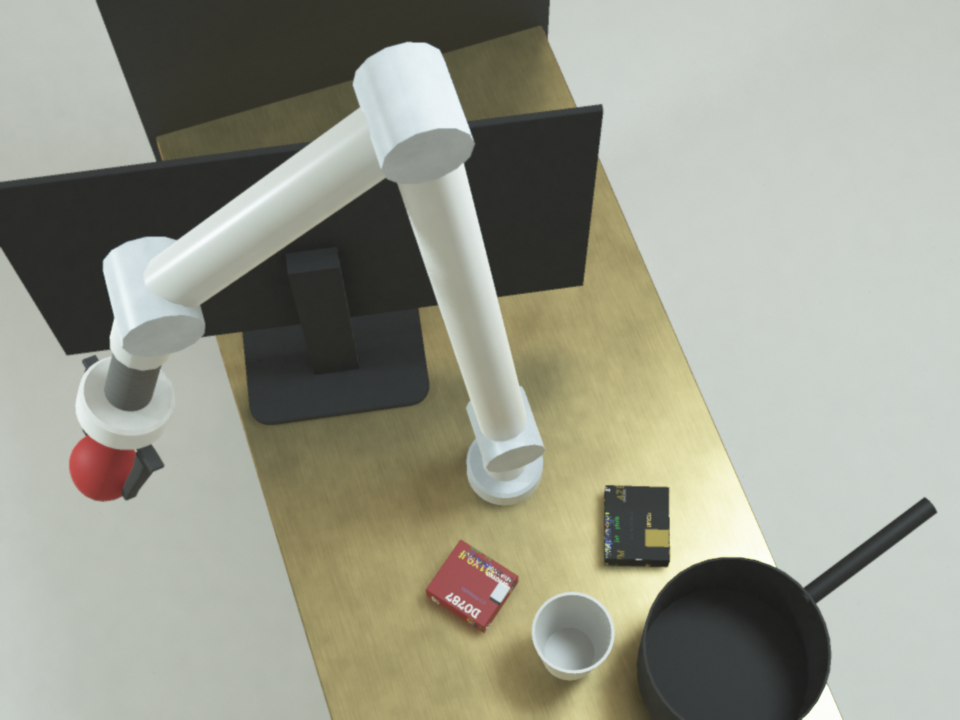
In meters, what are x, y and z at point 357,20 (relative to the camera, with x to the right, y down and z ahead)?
(-0.155, -0.430, 1.982)

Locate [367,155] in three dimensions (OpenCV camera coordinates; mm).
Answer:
(-80, -146, 1117)

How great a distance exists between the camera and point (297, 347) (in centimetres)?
192.3

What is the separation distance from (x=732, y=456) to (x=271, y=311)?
1.192 metres

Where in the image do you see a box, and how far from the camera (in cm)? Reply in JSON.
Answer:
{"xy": [472, 586], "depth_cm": 178.0}

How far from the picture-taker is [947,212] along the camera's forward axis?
2939 mm

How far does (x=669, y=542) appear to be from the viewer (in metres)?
1.801

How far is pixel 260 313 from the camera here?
5.887 ft

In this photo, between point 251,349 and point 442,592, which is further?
point 251,349

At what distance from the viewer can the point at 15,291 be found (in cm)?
288.7

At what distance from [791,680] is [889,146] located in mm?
1523

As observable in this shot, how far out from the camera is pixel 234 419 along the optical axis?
9.122ft

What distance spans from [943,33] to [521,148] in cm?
183.8

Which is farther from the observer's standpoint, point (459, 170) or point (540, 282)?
point (540, 282)

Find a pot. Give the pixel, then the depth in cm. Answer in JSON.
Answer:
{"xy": [747, 635], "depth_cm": 177.9}

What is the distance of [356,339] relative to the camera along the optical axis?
1.927 metres

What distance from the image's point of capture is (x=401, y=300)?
5.961ft

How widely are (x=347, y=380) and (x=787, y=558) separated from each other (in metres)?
1.074
